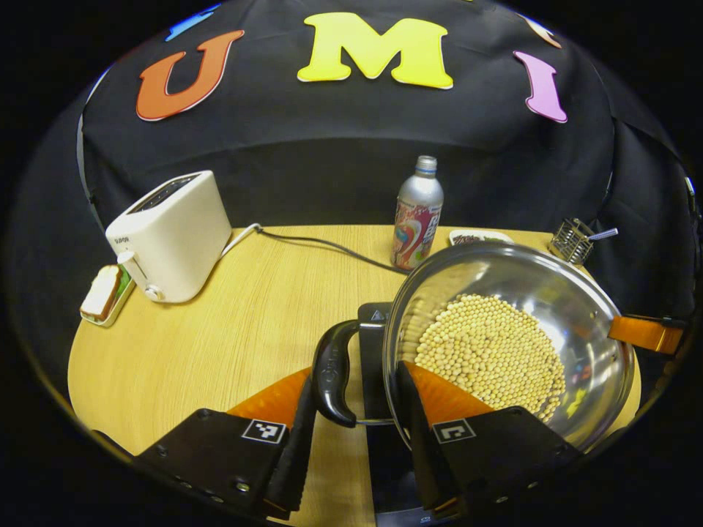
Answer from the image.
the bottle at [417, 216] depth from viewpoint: 272 mm
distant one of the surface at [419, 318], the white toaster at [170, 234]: the white toaster at [170, 234]
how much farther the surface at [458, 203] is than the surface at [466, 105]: 182 mm
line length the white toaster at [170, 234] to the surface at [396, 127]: 460 mm
